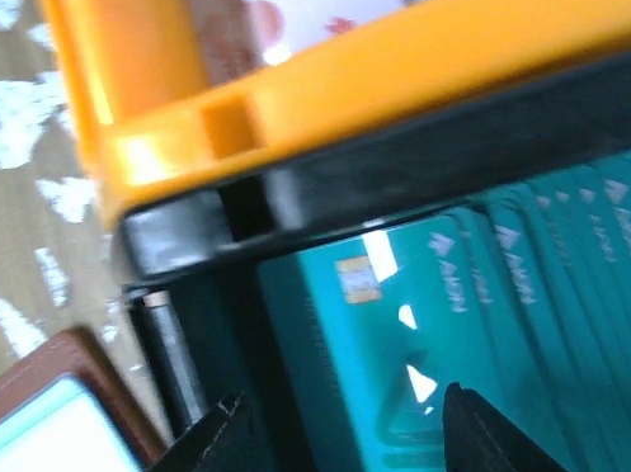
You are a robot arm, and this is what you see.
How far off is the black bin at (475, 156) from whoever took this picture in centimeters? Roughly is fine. 5 cm
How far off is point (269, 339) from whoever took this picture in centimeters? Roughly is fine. 13 cm
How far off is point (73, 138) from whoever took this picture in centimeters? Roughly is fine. 16 cm
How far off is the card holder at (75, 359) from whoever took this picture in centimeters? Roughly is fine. 16 cm
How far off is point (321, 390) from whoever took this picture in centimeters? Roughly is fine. 13 cm
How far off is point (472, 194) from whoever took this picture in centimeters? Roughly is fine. 5 cm
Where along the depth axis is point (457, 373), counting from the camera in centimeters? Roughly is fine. 11 cm
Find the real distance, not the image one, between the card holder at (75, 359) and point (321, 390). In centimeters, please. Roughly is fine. 8 cm
